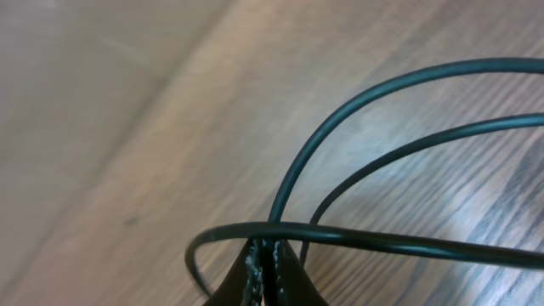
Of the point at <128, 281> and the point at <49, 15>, the point at <128, 281> is lower.
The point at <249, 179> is 0.0 cm above the work surface.
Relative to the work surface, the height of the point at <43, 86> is 8.0 cm.
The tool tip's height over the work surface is 9.5 cm.
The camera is 18.7 cm above the work surface.
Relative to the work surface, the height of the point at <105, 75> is 4.8 cm.
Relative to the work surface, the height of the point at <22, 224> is 2.8 cm.
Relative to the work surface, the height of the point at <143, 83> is 1.6 cm.
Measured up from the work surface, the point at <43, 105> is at 7.2 cm.
